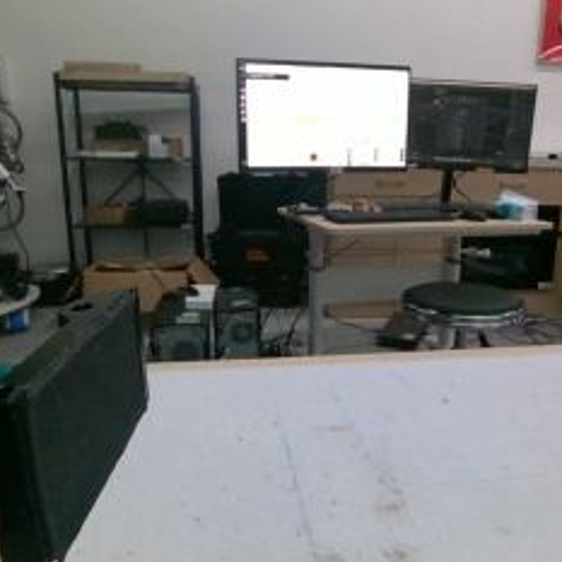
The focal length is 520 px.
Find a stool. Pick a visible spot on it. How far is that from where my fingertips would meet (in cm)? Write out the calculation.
Where the fingertips would meet: pixel (354, 319), depth ≈ 11.2 cm
Stool: pixel (464, 307), depth ≈ 128.6 cm
Ahead = object depth - fingertip depth = 128.6 - 11.2 = 117.4 cm
Right of the fingertips ≈ 38.4 cm
Down from the fingertips ≈ 4.1 cm
Straight-line distance = sqrt(ahead^2 + right^2 + down^2) = sqrt(117.4^2 + 38.4^2 + 4.1^2) = 123.6 cm
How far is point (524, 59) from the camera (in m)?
3.12
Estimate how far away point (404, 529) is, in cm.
28.2
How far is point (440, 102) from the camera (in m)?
1.93
